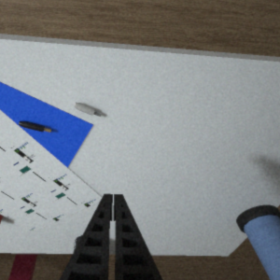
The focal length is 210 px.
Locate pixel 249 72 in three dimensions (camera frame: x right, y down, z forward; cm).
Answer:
(13.4, -8.2, 30.5)

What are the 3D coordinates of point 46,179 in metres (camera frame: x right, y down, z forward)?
(-0.176, 0.076, 0.360)

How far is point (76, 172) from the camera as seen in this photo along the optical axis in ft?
1.19

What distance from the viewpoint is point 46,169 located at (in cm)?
34.6

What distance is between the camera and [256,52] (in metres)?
1.10

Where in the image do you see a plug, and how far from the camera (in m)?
(87, 109), 0.285 m

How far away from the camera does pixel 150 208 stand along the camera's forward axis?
45.6 centimetres

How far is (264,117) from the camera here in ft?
1.16

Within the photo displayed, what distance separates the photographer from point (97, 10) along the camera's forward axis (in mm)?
883

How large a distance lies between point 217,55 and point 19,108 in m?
0.27

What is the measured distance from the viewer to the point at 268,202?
0.49 metres

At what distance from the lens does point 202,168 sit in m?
0.40
